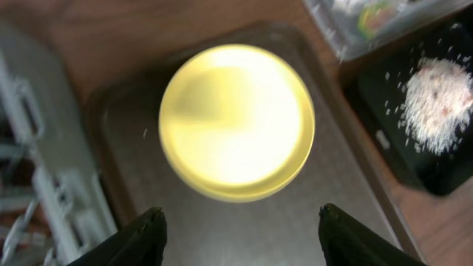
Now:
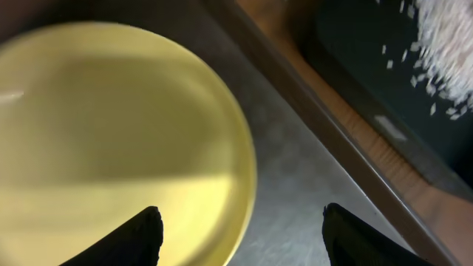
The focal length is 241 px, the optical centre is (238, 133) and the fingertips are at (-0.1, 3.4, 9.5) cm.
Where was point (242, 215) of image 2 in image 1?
[294, 170]
